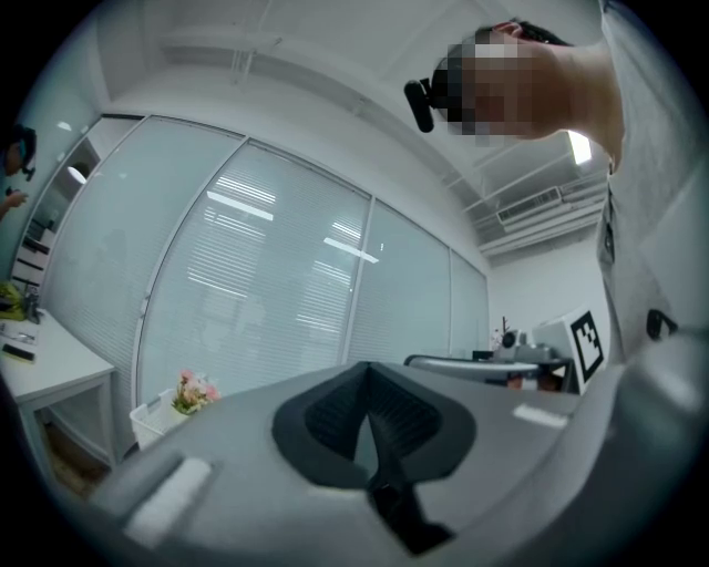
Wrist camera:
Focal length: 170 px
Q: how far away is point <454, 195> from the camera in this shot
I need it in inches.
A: approximately 85.7in
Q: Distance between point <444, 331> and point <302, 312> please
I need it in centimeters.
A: approximately 128.0cm
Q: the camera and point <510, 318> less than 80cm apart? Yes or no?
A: no
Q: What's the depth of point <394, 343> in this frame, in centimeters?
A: approximately 114.7cm
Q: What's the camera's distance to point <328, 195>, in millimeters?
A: approximately 1160mm
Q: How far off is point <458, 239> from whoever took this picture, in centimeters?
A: approximately 189.3cm
